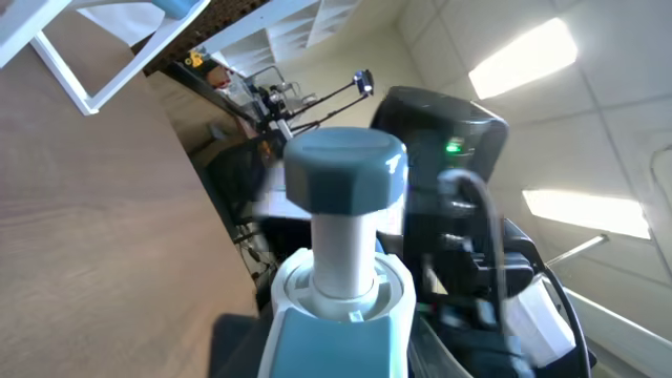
The plunger cap at pixel 345,177 has a depth from the camera of six centimetres.
The scene depth at the surface at 104,44 is seventy-three centimetres.
From where the picture was taken, the surface at 644,227 is about two hundred seven centimetres away.
The surface at 239,63 has a depth from the camera of two hundred thirty-seven centimetres.
The surface at 67,119 appears at a camera distance of fifty centimetres.
